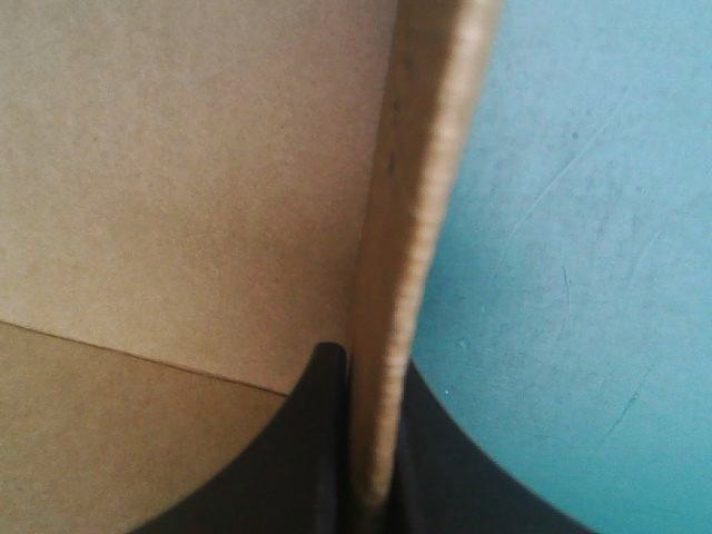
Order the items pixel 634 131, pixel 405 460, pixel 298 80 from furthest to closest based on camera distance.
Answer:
pixel 634 131 > pixel 298 80 > pixel 405 460

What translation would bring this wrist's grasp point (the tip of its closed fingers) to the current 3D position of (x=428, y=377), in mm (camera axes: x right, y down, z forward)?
(28, 23, 98)

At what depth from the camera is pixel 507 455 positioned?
0.22m

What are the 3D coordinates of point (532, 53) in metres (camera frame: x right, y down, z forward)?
(0.066, -0.070, 0.206)

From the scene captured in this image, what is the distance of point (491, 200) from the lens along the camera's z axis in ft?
0.69

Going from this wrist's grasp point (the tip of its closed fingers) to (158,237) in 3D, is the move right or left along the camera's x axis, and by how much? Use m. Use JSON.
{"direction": "left", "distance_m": 0.059}

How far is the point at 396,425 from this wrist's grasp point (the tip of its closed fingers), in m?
0.04

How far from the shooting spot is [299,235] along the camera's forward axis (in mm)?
159

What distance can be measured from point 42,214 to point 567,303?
184 millimetres

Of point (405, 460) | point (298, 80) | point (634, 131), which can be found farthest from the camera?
point (634, 131)

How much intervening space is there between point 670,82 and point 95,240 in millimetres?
204

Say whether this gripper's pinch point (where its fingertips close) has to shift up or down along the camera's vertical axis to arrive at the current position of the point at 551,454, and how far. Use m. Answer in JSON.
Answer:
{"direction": "down", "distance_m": 0.052}

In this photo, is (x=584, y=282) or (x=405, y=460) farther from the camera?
(x=584, y=282)

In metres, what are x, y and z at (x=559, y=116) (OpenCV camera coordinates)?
(0.076, -0.047, 0.207)

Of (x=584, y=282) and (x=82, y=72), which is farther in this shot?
(x=584, y=282)

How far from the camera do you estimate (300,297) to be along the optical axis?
16.5 centimetres

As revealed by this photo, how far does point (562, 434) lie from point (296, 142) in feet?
0.51

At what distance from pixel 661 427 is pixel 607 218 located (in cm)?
8.3

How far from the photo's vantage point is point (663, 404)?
21.2 cm

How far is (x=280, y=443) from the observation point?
3.16 inches

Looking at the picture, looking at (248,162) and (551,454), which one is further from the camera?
(551,454)

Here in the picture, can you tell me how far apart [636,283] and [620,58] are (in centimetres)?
8.3

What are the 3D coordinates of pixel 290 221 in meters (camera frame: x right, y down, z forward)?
(-0.018, -0.006, 0.158)

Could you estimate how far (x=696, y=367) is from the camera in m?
0.21

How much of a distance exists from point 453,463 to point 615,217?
0.16 m

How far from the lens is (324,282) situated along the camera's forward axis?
0.537 ft

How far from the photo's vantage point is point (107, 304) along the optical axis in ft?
0.56
